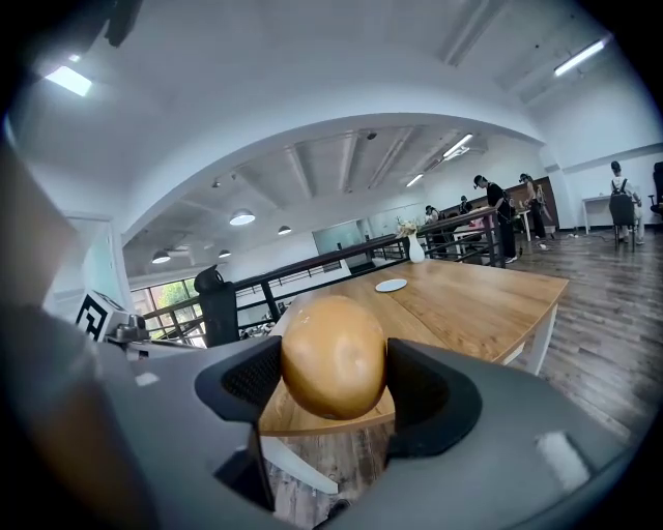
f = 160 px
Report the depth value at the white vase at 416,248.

100.9 cm.

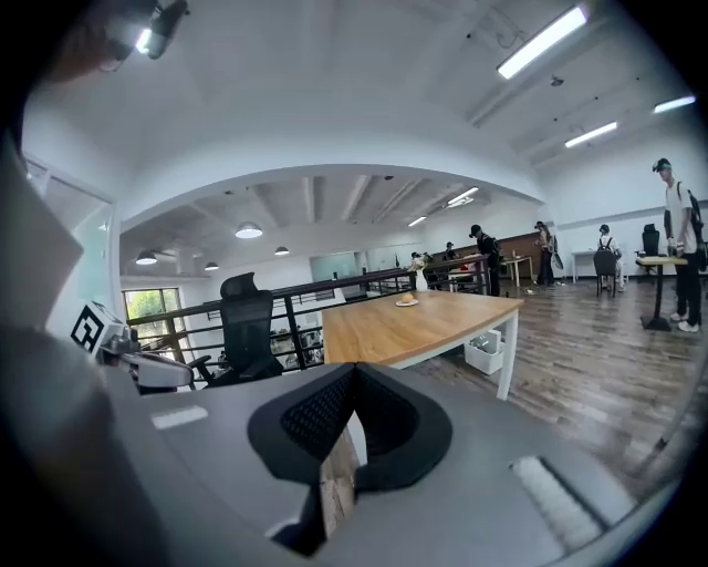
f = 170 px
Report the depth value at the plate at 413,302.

107.2 cm.

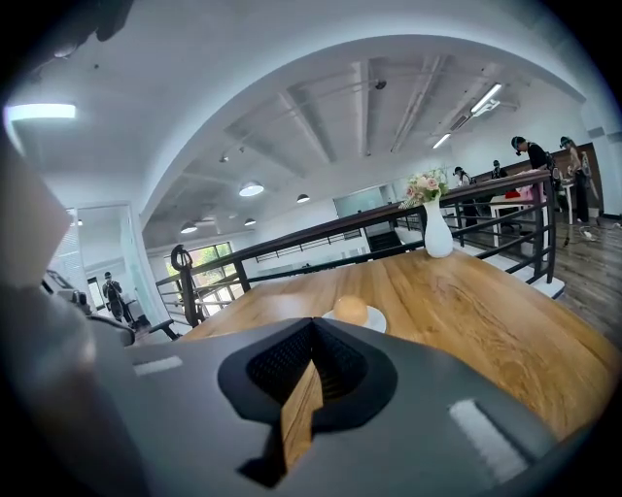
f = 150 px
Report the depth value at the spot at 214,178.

384.2 cm.

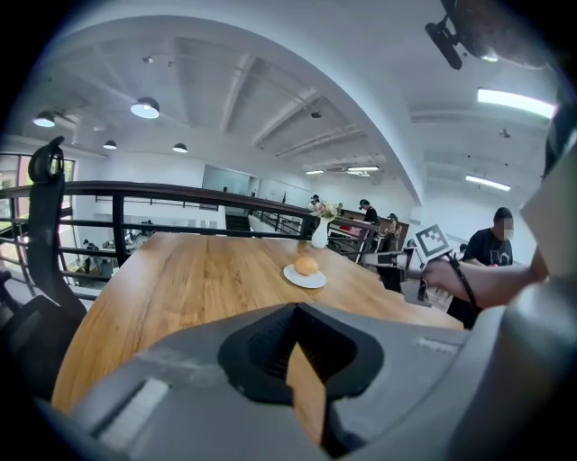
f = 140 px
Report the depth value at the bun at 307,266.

45.3 cm.

